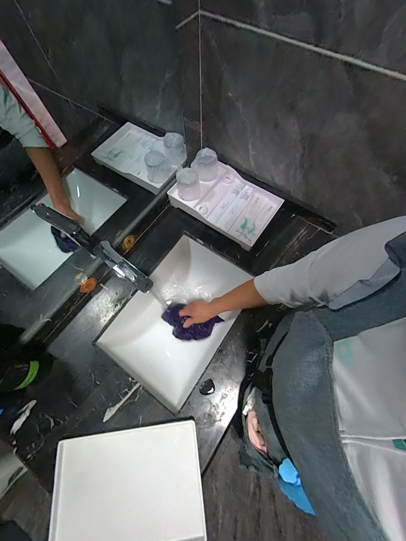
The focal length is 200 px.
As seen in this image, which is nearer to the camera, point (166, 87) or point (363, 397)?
point (363, 397)

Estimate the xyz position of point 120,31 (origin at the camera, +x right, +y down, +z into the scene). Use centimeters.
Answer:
(-23.9, -69.6, 59.3)

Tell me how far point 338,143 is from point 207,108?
0.38m

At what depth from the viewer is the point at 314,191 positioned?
0.61 metres

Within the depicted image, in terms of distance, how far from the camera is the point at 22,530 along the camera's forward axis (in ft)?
3.29

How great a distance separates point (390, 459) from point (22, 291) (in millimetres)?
844

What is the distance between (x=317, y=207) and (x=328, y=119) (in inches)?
9.20

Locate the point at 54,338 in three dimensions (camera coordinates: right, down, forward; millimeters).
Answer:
(-399, 183, 546)

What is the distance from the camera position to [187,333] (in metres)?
0.67

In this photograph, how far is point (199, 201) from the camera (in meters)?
0.68

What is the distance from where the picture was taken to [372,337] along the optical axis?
0.20 m

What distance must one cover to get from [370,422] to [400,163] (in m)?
0.53

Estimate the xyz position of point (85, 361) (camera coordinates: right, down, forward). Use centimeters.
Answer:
(-31.3, 24.2, 54.1)

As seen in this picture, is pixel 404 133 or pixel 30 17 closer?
pixel 404 133

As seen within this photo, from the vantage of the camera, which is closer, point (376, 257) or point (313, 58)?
point (376, 257)

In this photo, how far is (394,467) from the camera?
0.16 meters

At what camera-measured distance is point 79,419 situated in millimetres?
498

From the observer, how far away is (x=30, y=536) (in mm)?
1008

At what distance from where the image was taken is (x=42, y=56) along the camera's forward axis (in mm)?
817

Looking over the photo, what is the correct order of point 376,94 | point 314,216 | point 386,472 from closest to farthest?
point 386,472
point 376,94
point 314,216

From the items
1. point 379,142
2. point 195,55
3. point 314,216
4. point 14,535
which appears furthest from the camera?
point 14,535

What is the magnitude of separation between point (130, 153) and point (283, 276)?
28.72 inches

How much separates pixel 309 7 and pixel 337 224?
48.3 cm
